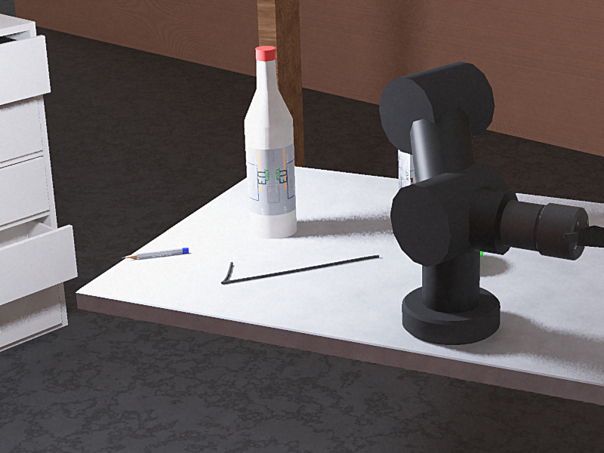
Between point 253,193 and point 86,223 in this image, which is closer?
point 253,193

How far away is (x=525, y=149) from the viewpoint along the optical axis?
14.603ft

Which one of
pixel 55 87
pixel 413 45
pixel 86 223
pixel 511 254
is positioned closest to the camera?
pixel 511 254

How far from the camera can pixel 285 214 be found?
6.777ft

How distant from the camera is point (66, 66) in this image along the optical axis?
577.3 cm

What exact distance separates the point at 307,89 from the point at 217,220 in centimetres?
316.5

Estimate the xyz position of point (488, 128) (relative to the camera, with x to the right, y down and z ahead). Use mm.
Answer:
(671, -351, 4674)

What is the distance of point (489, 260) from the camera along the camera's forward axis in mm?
1965

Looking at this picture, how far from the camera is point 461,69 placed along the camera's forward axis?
5.453 feet

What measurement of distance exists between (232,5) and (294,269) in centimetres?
367.3

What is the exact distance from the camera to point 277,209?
2.06 meters

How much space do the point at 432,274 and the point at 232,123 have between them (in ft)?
10.55

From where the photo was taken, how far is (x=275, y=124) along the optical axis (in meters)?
2.01

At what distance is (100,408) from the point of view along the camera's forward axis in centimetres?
286.0

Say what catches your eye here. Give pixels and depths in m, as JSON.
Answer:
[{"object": "pencil", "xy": [158, 253], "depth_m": 2.016}]

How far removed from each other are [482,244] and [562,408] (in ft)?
4.52

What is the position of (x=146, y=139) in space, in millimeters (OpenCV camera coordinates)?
(-562, -316, 4711)

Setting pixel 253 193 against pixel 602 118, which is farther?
pixel 602 118
